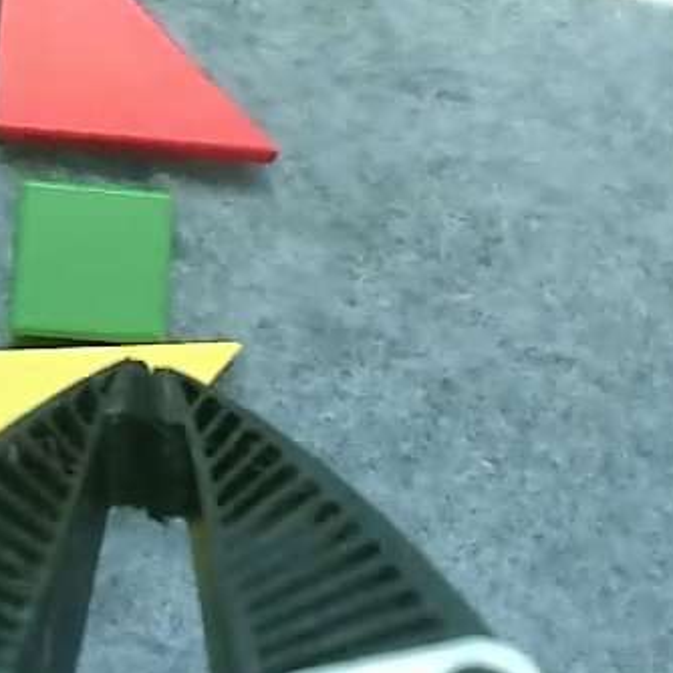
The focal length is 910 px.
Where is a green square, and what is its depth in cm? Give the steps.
Pixel: (93, 244)
Edge pixels: (15, 258), (168, 267)
Apparent size = sqrt((168 - 15)^2 + (267 - 258)^2) = 153 px
Physical size ≈ 3.5 cm
Depth = focal length * physical size / apparent size = 910 * 3.5 / 153 = 20.8 cm
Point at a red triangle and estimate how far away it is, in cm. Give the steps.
Pixel: (89, 73)
Edge pixels: (14, 140), (147, 12)
Apparent size = sqrt((147 - 14)^2 + (140 - 12)^2) = 185 px
Physical size ≈ 4.6 cm
Depth = focal length * physical size / apparent size = 910 * 4.6 / 185 = 22.6 cm
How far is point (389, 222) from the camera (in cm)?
23.1
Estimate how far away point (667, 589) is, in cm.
22.0
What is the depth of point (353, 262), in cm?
22.7
